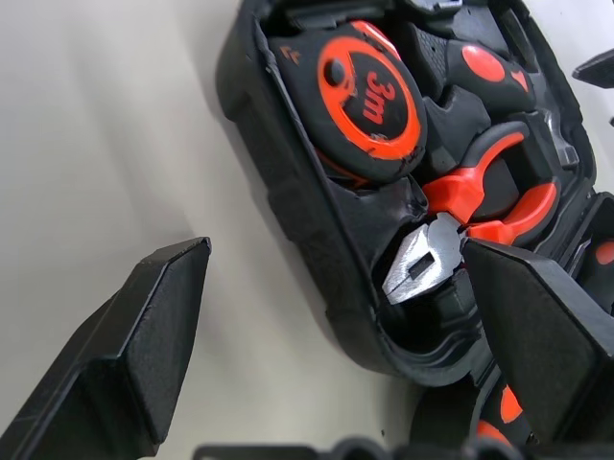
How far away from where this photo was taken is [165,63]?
4.51 inches

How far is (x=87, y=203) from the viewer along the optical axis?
9.7 cm

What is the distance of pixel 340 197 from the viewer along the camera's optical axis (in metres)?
0.112

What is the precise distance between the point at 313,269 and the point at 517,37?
0.218m

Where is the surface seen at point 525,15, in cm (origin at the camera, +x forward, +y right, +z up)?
(23.3, 13.9, 13.6)

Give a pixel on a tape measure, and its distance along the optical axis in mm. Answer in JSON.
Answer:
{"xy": [369, 101], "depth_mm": 124}

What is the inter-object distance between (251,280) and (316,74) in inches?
2.57

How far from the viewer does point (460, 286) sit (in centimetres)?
13.1

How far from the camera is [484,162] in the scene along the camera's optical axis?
16.0 cm

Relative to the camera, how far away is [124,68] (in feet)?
0.352

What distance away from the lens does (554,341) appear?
0.218ft

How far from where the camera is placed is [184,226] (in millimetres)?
109

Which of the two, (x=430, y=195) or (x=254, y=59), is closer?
(x=254, y=59)

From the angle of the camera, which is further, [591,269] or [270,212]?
[591,269]

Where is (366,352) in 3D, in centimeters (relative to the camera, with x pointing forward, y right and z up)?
(11.4, 1.9, -3.6)

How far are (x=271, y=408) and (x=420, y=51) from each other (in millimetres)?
145

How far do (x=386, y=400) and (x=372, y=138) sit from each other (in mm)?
92

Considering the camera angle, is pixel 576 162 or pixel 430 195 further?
pixel 576 162
